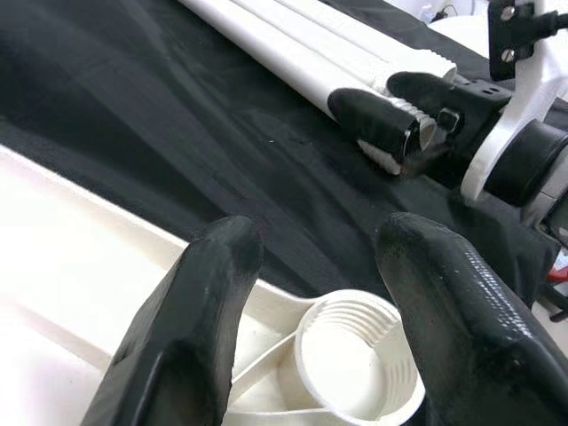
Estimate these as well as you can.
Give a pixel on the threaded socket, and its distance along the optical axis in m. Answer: column 355, row 355, 0.179 m
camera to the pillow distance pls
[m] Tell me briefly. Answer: I don't see the pillow anywhere in the frame.
